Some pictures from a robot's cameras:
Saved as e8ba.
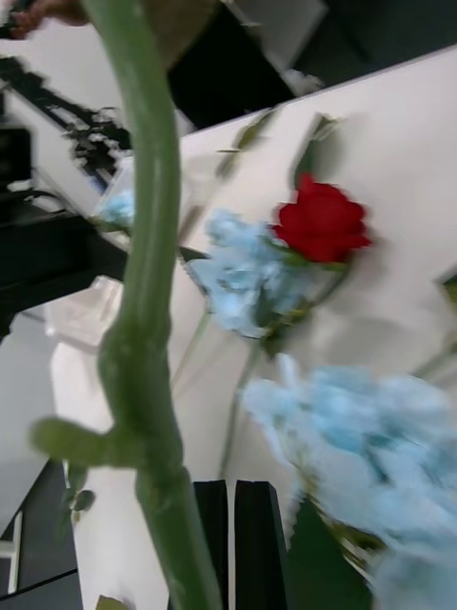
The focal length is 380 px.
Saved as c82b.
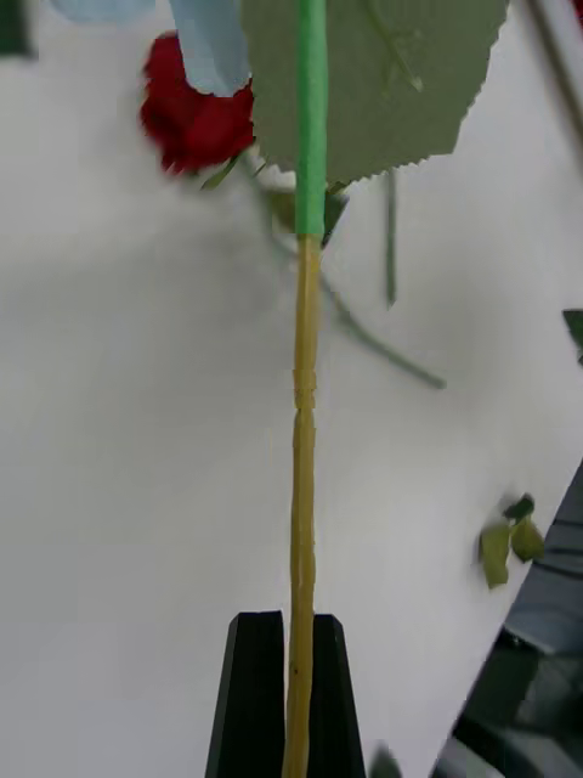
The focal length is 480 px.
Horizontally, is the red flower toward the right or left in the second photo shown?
left
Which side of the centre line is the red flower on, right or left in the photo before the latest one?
right
